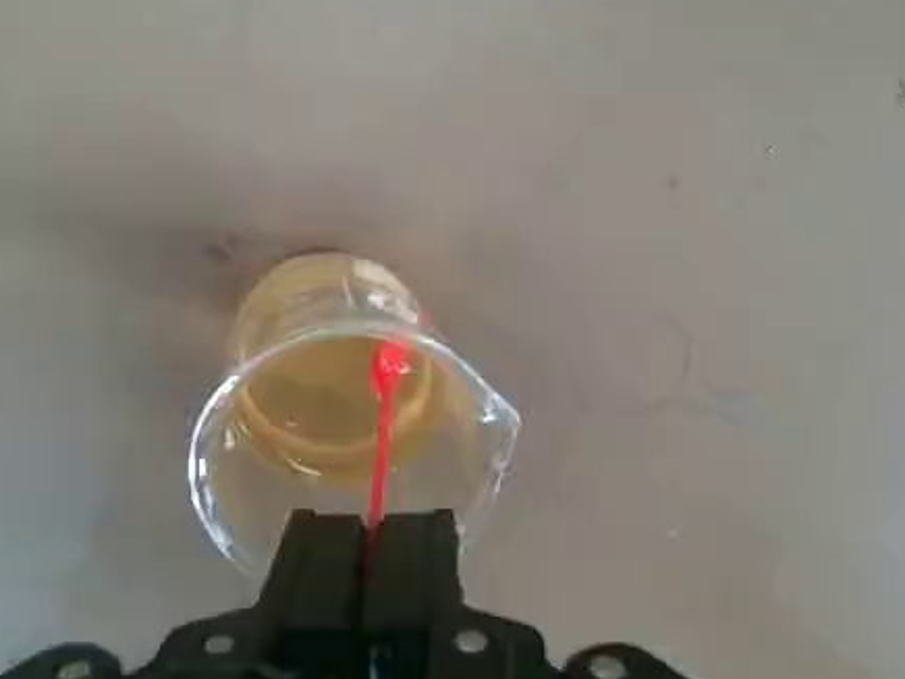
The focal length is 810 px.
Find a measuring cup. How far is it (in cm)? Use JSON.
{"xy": [285, 428], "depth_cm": 26.9}
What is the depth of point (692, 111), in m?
0.28
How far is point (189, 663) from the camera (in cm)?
9.6
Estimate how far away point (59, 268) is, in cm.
26.6
